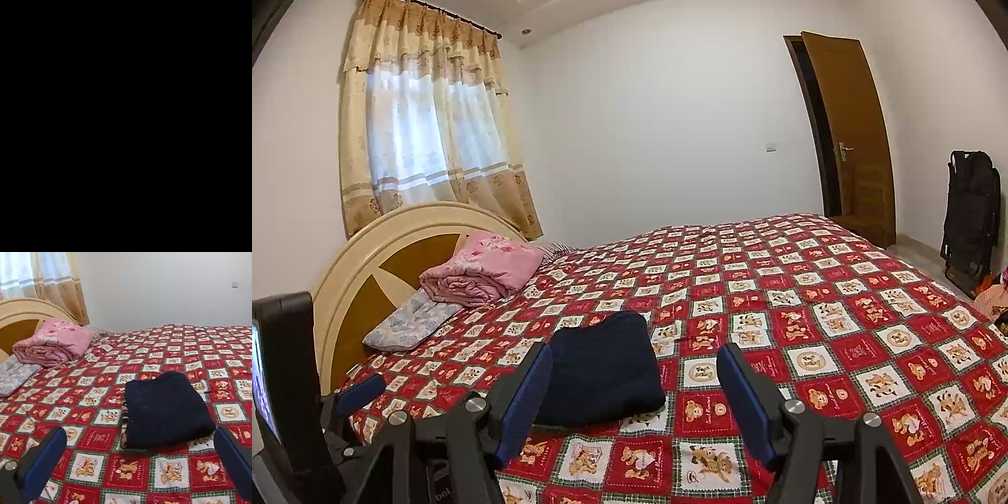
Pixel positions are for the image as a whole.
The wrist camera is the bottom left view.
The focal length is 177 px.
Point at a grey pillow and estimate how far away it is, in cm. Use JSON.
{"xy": [5, 376], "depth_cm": 83.8}
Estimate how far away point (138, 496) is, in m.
0.276
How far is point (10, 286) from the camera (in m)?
0.965
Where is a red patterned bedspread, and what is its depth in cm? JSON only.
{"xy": [245, 382], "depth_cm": 56.3}
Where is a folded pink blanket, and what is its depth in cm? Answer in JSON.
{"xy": [54, 347], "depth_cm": 102.9}
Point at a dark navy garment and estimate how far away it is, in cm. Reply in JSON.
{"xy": [164, 411], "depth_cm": 41.6}
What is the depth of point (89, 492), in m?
0.291
